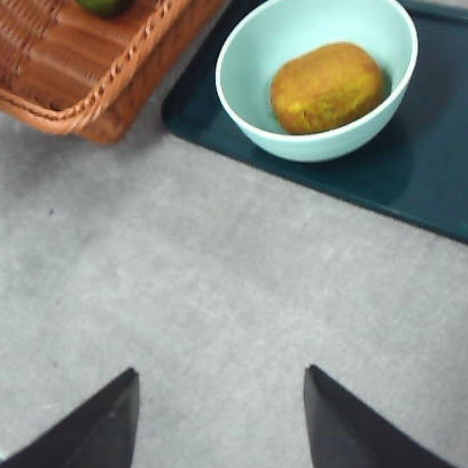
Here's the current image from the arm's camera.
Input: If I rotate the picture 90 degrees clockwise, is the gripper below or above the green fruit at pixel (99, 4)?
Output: Below.
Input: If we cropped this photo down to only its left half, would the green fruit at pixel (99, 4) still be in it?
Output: Yes.
